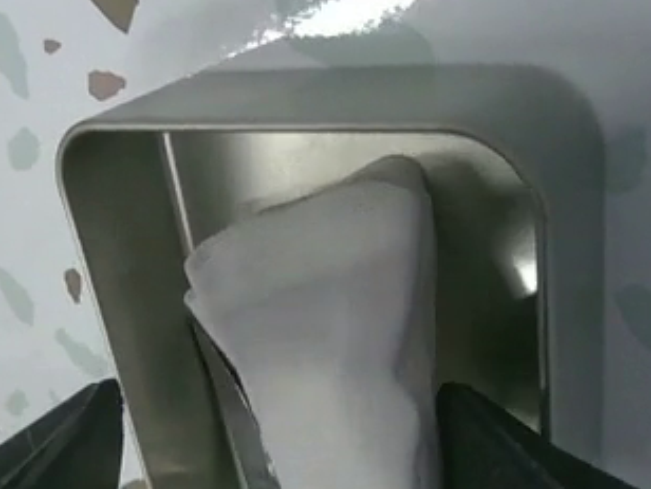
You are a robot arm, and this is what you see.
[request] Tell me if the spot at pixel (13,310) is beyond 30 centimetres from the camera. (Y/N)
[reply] N.
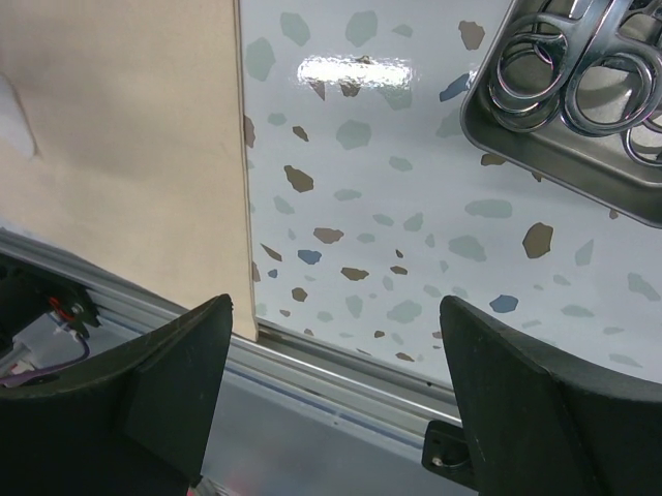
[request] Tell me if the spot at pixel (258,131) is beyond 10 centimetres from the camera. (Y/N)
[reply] Y.
